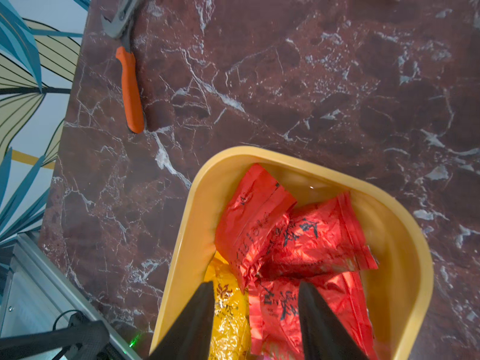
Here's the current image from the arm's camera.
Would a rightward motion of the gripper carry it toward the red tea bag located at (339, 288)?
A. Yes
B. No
A. Yes
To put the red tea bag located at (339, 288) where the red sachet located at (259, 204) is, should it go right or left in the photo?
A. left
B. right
A. left
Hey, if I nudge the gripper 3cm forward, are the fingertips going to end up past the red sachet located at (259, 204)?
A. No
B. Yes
A. No
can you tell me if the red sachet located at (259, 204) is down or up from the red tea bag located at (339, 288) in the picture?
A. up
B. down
A. up
